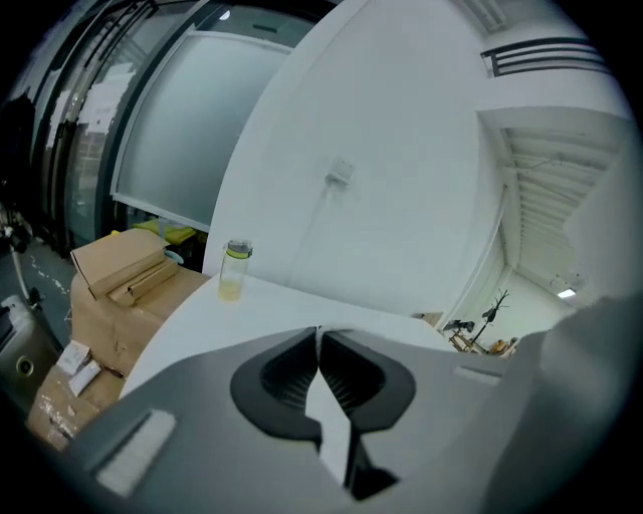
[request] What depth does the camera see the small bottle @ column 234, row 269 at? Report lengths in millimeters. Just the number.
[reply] 374
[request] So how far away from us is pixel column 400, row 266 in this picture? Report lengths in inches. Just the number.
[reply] 31.4
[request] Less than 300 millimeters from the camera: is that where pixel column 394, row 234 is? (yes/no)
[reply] no
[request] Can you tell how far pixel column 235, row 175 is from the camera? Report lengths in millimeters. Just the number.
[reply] 439
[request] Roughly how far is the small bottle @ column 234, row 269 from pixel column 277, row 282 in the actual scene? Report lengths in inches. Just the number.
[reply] 10.6
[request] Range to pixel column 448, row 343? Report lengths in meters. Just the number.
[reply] 0.628
